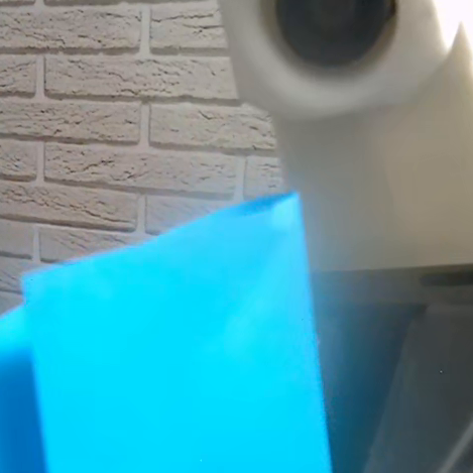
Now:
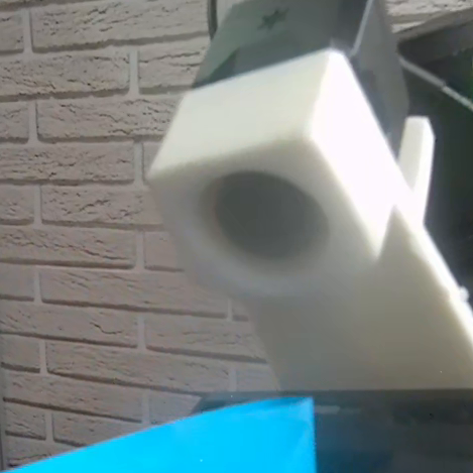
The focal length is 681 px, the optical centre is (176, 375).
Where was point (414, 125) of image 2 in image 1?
moved
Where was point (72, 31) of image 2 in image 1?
out of view
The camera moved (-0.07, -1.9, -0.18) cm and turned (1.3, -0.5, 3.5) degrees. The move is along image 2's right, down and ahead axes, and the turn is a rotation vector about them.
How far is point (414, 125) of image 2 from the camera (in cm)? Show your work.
Match in image 1: it moved, so can't triangulate
Depth ≈ 14.6 cm
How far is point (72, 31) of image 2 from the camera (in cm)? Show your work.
Match in image 1: out of view, so can't triangulate
Depth ≈ 80.2 cm
